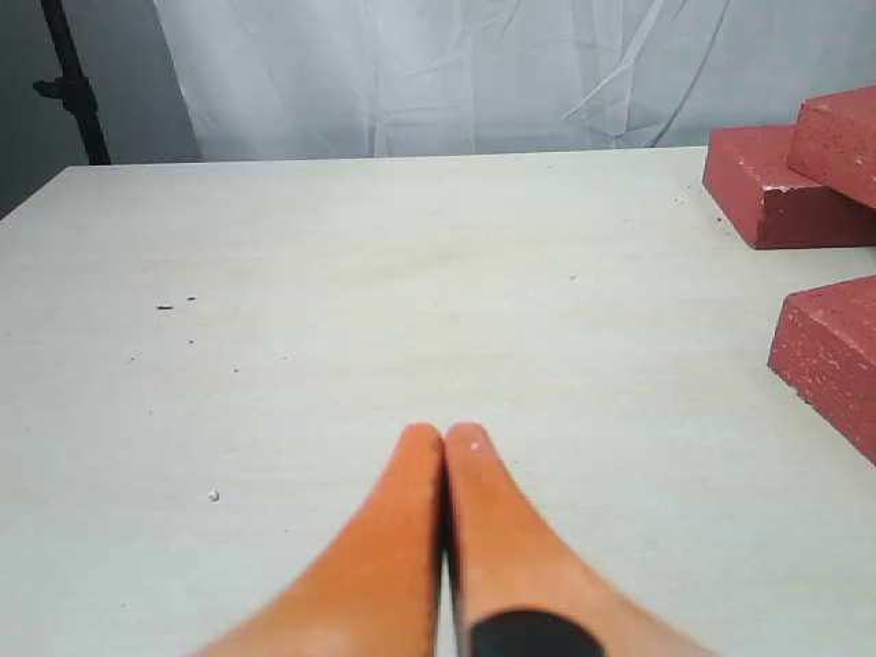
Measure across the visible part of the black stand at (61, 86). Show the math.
True size ≈ 5.1 cm
Edge pixels: (39, 94), (86, 78)
Size in pixels = √((86 - 39)² + (94 - 78)²) = 50 px
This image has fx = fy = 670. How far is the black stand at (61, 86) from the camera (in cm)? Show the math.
Depth = focal length × true size / size in pixels = 670 × 5.1 / 50 = 68.3 cm
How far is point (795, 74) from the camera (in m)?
0.653
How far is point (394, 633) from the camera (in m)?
0.061
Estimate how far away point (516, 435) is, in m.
0.351
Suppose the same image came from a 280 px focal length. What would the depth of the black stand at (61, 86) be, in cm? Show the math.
Depth = focal length × true size / size in pixels = 280 × 5.1 / 50 = 28.6 cm
